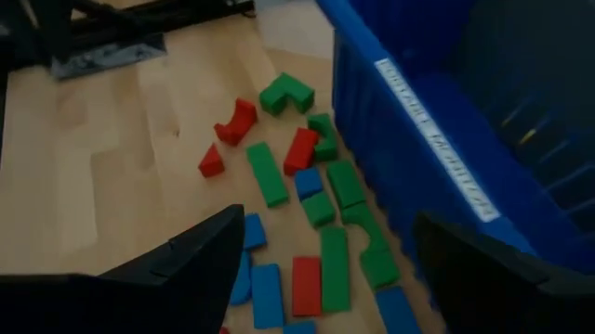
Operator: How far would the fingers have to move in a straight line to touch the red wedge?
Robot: 12.0 inches
